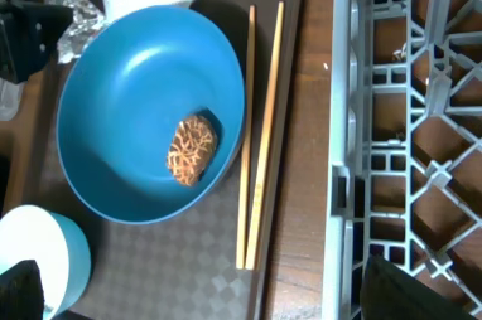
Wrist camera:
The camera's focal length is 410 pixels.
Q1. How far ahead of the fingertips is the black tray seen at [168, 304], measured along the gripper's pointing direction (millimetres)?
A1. 213 millimetres

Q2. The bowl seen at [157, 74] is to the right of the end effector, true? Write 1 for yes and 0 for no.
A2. 0

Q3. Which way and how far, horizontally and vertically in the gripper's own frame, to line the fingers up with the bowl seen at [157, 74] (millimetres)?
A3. Left 53 millimetres, down 40 millimetres

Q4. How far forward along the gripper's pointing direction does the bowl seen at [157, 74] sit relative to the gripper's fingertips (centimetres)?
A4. 34.5 centimetres

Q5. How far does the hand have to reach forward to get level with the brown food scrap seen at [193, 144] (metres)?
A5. 0.263 metres

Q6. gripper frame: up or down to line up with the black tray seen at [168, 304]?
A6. Down

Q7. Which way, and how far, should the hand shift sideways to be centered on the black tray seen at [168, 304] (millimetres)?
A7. Left 36 millimetres

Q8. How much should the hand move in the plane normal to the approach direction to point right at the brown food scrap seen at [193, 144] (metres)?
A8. Left 0.013 metres, down 0.082 metres

